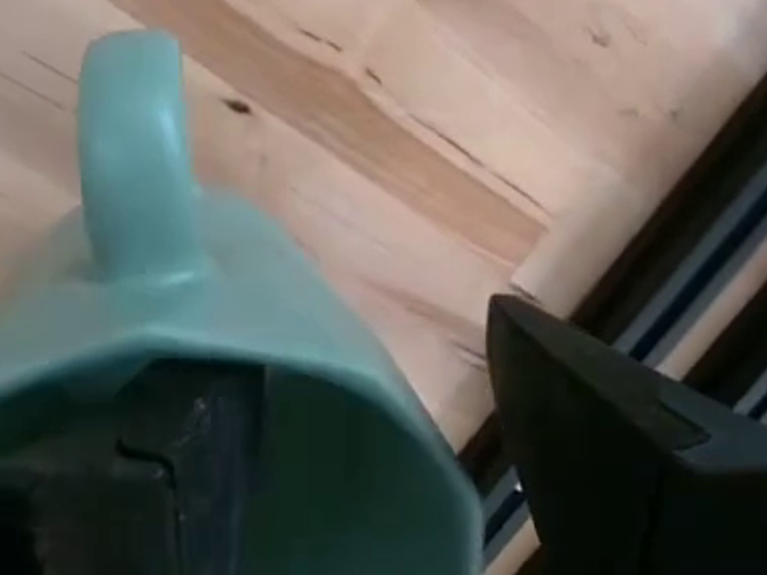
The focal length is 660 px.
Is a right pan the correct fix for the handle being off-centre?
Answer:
No.
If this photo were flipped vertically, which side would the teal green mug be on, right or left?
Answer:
Left.
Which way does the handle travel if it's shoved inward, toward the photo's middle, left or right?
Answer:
Right.
